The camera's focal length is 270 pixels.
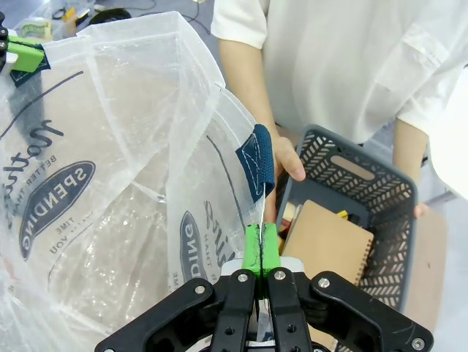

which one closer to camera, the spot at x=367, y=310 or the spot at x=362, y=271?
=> The spot at x=367, y=310
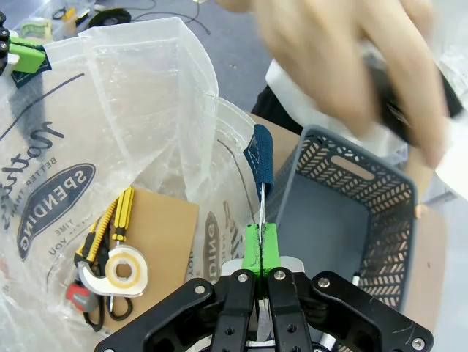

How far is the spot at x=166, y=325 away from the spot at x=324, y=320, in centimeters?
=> 6.5 cm
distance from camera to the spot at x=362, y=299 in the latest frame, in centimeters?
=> 8.8 cm
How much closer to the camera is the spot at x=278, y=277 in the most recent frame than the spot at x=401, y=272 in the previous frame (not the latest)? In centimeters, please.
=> 30.0 cm
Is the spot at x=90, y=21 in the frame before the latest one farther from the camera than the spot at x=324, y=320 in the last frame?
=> Yep
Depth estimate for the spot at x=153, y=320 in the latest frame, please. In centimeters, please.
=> 8.5 cm
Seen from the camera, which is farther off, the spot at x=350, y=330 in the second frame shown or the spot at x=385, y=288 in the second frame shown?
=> The spot at x=385, y=288 in the second frame shown
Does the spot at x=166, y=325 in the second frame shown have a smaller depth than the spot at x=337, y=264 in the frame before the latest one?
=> Yep
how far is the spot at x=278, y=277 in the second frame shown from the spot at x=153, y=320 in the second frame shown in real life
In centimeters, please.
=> 5.2 cm
